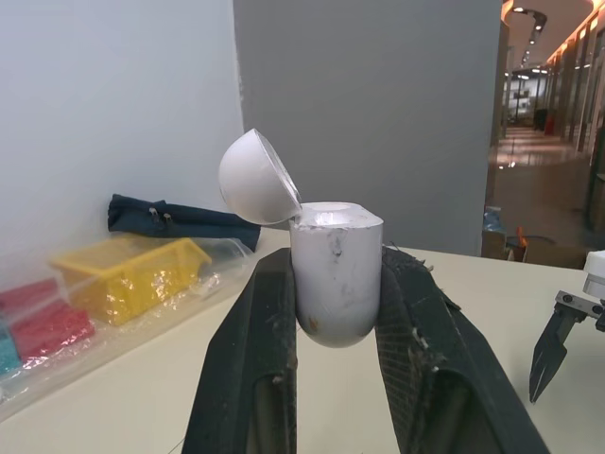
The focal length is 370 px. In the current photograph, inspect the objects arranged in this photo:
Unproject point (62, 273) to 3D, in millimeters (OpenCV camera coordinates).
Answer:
(-329, 58, 488)

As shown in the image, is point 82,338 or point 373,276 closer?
point 373,276

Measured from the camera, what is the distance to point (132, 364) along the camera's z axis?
36.4 centimetres

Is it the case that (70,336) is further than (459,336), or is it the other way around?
(70,336)

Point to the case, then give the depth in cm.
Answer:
(337, 270), 7.6 cm

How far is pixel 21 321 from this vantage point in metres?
0.409

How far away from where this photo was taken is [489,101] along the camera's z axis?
29.33 inches

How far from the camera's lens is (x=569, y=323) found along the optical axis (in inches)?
10.56

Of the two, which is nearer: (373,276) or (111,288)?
(373,276)

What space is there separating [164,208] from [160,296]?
181mm

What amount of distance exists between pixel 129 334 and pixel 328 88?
2.163 feet

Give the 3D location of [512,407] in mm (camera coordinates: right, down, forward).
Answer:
(32, 27, 56)

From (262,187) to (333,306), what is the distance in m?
0.030

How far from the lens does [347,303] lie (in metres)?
0.078

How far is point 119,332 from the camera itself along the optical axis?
414 mm

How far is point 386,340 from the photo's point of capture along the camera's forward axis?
78 millimetres

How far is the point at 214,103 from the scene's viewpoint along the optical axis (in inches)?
32.77

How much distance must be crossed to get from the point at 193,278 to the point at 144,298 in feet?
0.250
